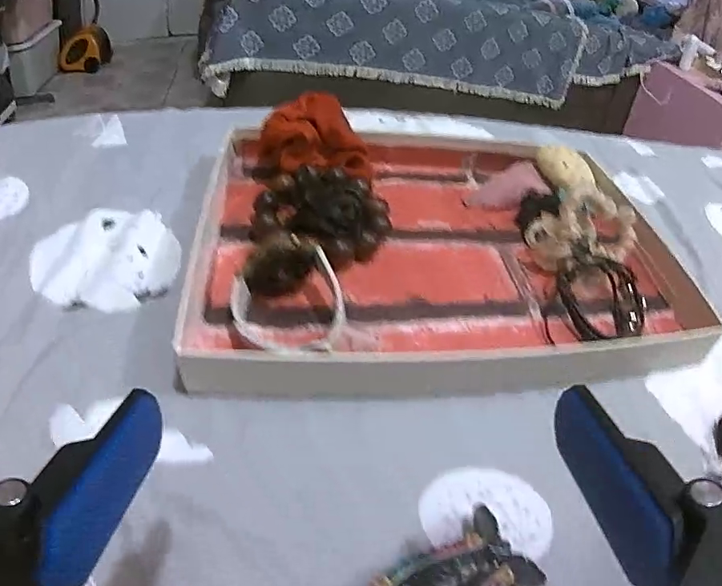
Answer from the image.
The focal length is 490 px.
Q1. Estimate the distance from the camera to pixel [314, 413]. (in mm) Digits only.
A1. 242

Q2. From where this photo was taken, how far away is pixel [513, 427] (mm)? Digits only.
A2. 246

Q3. Which is more close to camera, pixel [276, 28] or pixel [215, 415]?
A3. pixel [215, 415]

Q4. Say which is nearer to the lens: pixel [450, 182] or pixel [415, 383].
A4. pixel [415, 383]

Q5. If you stretched a string from pixel [314, 413] straight to pixel [513, 427], how long would it be (mm)? Digits only.
A5. 104

Q6. Is pixel [185, 390] less than 400 millimetres out from the lens?
A6. yep

Q7. How far would I have to move to get from pixel [450, 182] to pixel [415, 383] in a straight line (mm)? Digits only.
A7. 230

Q8. What's the as-the-crow-flies distance from pixel [215, 415] to pixel [276, 28] (mm)? Digits only.
A8. 1413

